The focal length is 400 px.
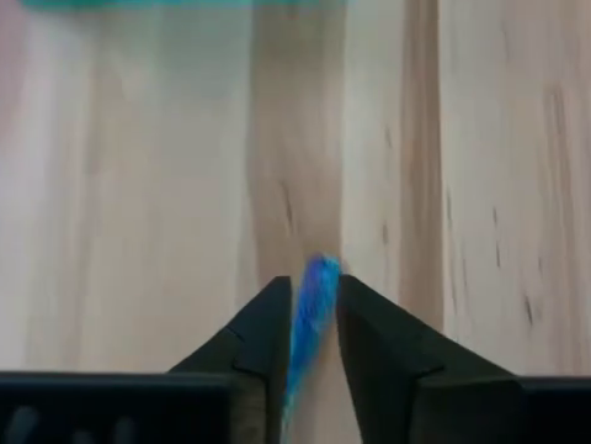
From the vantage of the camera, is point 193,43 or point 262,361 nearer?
point 262,361

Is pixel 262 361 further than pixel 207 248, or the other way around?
pixel 207 248

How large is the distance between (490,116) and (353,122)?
0.202 feet

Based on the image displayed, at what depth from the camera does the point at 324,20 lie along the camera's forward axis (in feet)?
0.608

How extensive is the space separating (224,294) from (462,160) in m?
0.119

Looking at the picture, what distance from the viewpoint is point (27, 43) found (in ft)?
0.591

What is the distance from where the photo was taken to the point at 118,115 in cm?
17.7

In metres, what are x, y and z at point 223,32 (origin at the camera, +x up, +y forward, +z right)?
(0.087, 0.183, -0.033)

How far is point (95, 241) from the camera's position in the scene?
0.169 m

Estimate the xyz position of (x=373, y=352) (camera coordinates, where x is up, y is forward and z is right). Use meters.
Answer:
(-0.024, 0.075, 0.015)

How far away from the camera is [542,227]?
175 mm

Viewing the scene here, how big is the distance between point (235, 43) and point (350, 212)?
0.093 m

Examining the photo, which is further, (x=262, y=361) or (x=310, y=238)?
(x=310, y=238)

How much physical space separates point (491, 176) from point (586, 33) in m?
0.083

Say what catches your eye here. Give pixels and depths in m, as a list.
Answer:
- blue-handled utensil (309, 313): 0.165 m

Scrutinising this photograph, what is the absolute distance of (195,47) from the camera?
0.597 feet

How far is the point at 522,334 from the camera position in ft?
0.554

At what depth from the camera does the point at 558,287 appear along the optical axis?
17.2 centimetres
